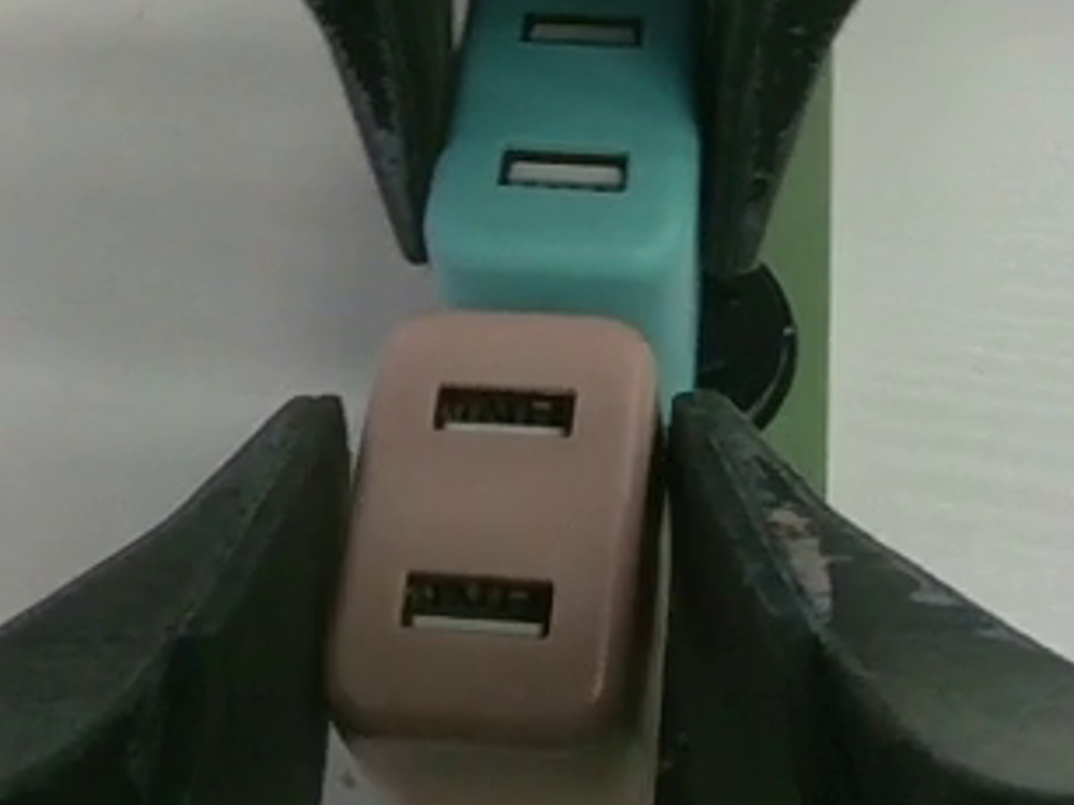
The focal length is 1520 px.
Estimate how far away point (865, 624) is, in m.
0.089
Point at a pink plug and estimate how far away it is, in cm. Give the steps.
Location: (502, 624)
Edges: (340, 580), (665, 595)
Apparent size = √((665 - 340)² + (595 - 580)²) = 325 px
Real size ≈ 2.7 cm
Depth = focal length × real size / apparent size = 1520 × 2.7 / 325 = 12.6 cm
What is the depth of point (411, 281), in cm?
23.1
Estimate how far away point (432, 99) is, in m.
0.146
